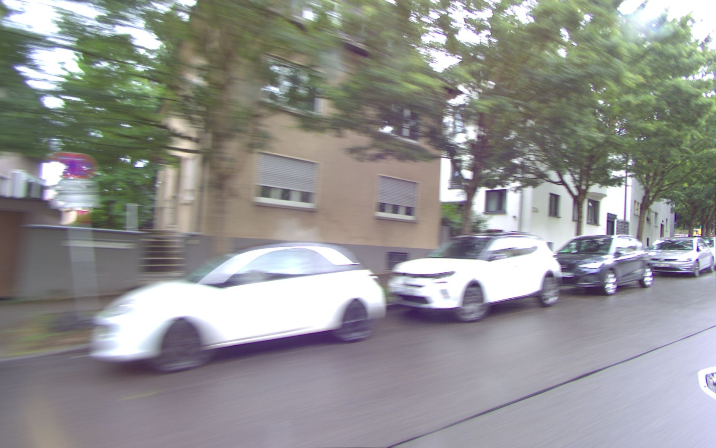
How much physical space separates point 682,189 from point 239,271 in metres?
31.3

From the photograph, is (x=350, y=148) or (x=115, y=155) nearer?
(x=115, y=155)

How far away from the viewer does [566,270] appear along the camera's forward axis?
9695 millimetres

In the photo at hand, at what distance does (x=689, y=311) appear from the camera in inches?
273

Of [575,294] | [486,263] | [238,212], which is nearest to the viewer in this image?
[486,263]

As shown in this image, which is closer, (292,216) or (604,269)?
(604,269)

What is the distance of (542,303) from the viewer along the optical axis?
795 centimetres

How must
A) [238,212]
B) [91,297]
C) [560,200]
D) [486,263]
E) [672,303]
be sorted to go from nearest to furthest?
1. [486,263]
2. [672,303]
3. [91,297]
4. [238,212]
5. [560,200]

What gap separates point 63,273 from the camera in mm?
8615

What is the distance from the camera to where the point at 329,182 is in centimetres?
1242

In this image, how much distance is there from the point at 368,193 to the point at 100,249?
8.11 meters

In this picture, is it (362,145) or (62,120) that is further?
(362,145)

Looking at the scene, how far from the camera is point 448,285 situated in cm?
635

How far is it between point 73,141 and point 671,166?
27914 mm

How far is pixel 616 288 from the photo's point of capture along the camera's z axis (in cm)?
1005

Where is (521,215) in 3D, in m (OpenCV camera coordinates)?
(8.25, -0.52, 18.89)

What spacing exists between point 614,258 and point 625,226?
22896 millimetres

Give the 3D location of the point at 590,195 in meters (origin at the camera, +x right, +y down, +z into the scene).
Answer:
(14.60, -1.92, 23.30)

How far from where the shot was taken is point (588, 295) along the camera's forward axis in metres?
8.80

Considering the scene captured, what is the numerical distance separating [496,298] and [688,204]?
29.7 meters

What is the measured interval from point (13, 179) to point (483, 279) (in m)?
18.6

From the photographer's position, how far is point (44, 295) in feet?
27.4

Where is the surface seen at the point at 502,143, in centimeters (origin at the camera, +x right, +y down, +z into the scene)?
(447, -254, 1160)
